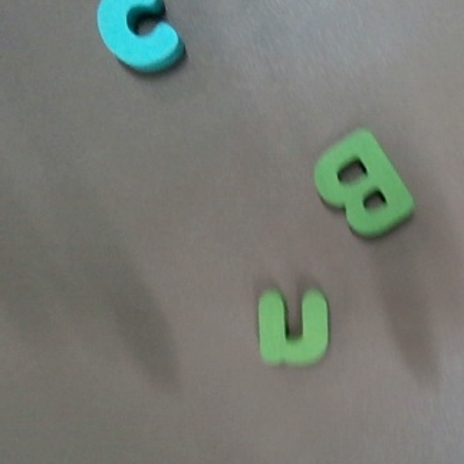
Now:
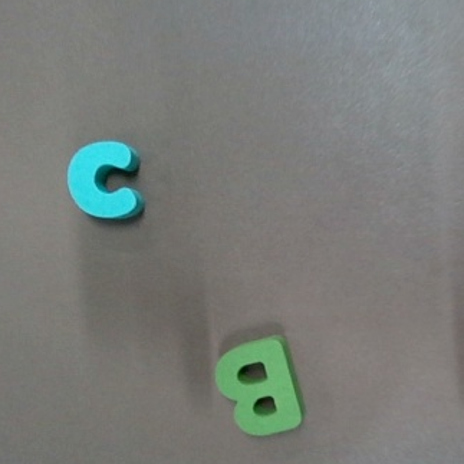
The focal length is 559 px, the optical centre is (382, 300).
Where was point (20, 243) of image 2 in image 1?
[77, 125]
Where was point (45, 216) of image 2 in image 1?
[91, 88]
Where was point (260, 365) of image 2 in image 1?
[355, 166]
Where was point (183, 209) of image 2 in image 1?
[224, 31]
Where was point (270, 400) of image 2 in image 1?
[376, 197]
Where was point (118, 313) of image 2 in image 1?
[198, 163]
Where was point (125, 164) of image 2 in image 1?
[152, 4]
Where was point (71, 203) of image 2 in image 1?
[111, 65]
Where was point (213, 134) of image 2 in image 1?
out of view
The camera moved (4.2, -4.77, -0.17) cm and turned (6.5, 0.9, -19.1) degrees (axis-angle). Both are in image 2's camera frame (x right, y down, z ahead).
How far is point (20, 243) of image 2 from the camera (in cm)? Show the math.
In image 1: (77, 125)
Lens distortion: small
Without the rotation = (77, 125) rotated by (-6.5, -0.9, 19.1) degrees = (139, 103)
Parallax in y = 103 - 243 = -140 px
Pixels from centre = 103 - 300 = -197 px
Depth = (focal length * move down - pixels from centre * move ahead) / parallax = (559 * (-4.77) - (-197) * (-0.17)) / (-140) = (-2666.43 - 33.49) / (-140) = -2699.92 / (-140) = 19.3 cm
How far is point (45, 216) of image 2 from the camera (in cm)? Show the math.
In image 1: (91, 88)
Lens distortion: small
Without the rotation = (91, 88) rotated by (-6.5, -0.9, 19.1) degrees = (165, 75)
Parallax in y = 75 - 216 = -141 px
Pixels from centre = 75 - 300 = -225 px
Depth = (focal length * move down - pixels from centre * move ahead) / parallax = (559 * (-4.77) - (-225) * (-0.17)) / (-141) = (-2666.43 - 38.25) / (-141) = -2704.68 / (-141) = 19.2 cm
